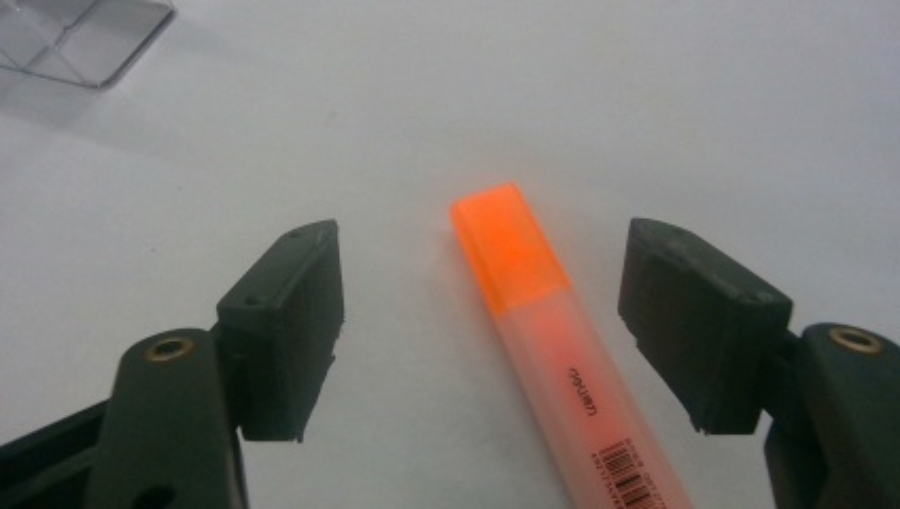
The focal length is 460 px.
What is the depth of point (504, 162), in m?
0.172
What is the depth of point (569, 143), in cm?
17.5
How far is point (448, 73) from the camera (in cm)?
19.5
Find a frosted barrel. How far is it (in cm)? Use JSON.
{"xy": [589, 393], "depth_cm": 11.8}
